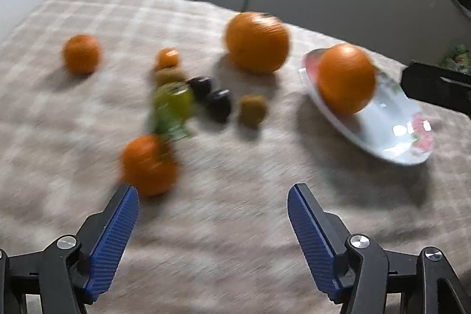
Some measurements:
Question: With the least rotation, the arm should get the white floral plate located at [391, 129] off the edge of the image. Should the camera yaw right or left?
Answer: left

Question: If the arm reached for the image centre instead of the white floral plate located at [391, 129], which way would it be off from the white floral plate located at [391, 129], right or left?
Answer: left

